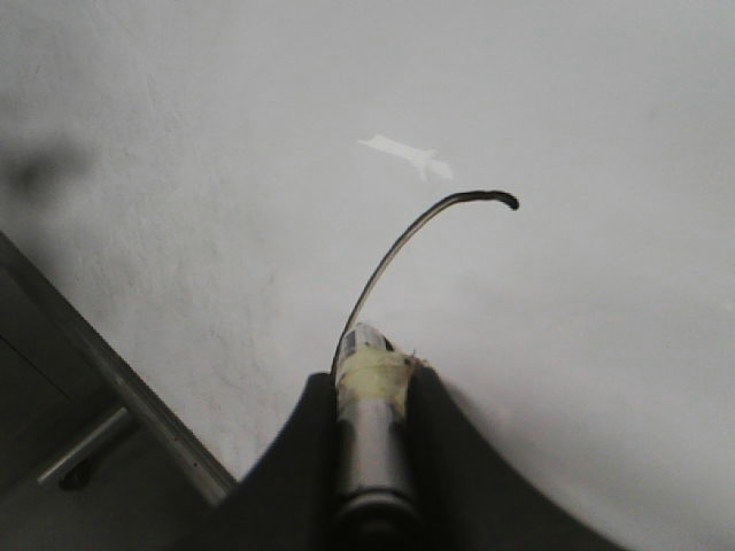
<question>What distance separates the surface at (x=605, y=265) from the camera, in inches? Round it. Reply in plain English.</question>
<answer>The camera sees the surface at (x=605, y=265) at a depth of 6 inches.</answer>
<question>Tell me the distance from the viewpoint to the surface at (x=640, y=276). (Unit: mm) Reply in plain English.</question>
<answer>From the lens, the surface at (x=640, y=276) is about 151 millimeters away.</answer>
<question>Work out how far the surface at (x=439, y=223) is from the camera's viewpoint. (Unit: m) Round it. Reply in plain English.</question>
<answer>The distance from the camera to the surface at (x=439, y=223) is 0.19 meters.</answer>
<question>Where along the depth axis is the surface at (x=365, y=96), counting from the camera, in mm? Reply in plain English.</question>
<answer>The surface at (x=365, y=96) sits 204 millimeters from the camera.</answer>
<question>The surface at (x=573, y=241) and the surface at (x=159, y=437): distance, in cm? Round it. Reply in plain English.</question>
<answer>The Euclidean distance from the surface at (x=573, y=241) to the surface at (x=159, y=437) measures 23 centimeters.</answer>
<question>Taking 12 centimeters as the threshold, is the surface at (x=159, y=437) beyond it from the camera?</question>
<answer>Yes</answer>
